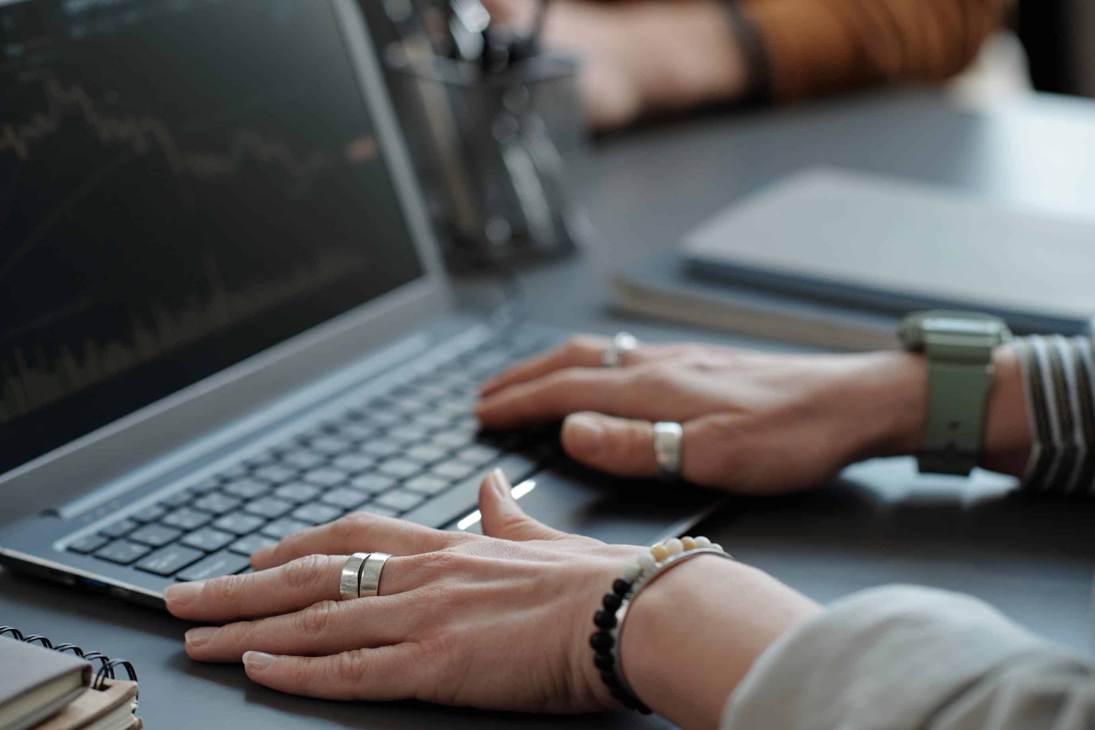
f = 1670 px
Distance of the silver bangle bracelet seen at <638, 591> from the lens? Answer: 60.0 cm
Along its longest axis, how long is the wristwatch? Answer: 7.3 cm
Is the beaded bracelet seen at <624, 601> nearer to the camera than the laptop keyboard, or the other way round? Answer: The beaded bracelet
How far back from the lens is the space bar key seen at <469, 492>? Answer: 71.8 cm
